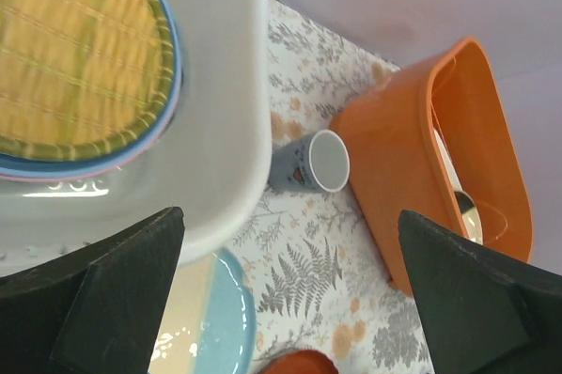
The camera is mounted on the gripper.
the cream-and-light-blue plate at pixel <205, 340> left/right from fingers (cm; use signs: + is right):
-8
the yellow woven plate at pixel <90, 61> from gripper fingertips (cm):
19
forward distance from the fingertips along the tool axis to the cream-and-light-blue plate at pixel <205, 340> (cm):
2
